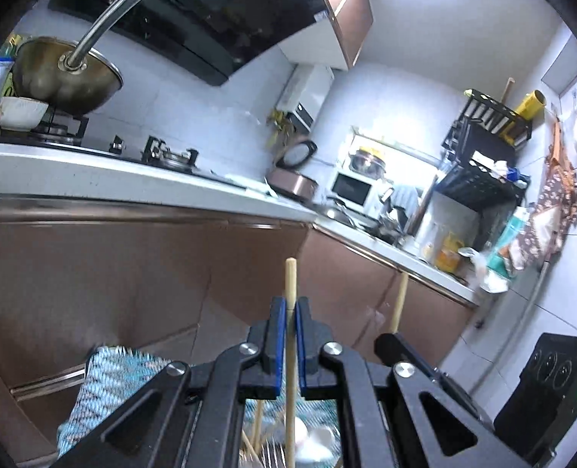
Looking through the camera, the surface at <240, 113> is about 1122 mm away.
The range from the camera to the surface at <447, 78> is 1174 mm.
Comparing the surface at <308, 251> with the surface at <228, 206>, the object at greater depth is the surface at <308, 251>.
Seen from the camera, of the surface at <171, 161> and the surface at <196, 198> the further one is the surface at <171, 161>.
